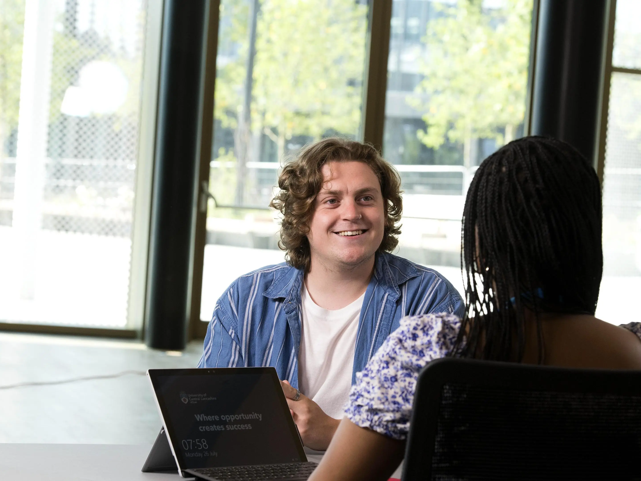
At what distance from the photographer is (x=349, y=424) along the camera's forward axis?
38.1 inches

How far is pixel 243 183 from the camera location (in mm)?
5897

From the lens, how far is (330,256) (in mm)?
2020

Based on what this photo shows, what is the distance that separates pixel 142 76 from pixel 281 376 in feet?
13.9

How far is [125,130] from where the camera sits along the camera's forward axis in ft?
18.8

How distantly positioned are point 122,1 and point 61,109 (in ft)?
2.84

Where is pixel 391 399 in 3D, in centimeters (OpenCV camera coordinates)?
(8, 19, 94)

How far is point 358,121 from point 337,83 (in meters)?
0.32

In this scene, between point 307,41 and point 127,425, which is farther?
point 307,41

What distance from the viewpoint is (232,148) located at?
5845 millimetres

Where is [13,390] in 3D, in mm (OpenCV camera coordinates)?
(-1594, 779, 4231)

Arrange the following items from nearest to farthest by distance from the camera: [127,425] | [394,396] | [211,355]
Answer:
[394,396]
[211,355]
[127,425]

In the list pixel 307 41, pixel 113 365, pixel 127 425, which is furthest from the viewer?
pixel 307 41

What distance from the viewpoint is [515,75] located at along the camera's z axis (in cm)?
609

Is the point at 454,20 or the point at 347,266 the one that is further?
the point at 454,20

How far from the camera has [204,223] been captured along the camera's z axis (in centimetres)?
581

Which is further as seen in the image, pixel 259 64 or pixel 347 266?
pixel 259 64

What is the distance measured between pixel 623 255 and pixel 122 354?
3911 mm

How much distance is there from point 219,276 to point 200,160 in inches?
34.2

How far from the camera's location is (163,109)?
5.42 metres

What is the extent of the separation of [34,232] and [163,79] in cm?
141

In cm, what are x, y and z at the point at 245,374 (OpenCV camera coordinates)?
(-13, 24, 142)

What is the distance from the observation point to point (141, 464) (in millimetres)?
1420
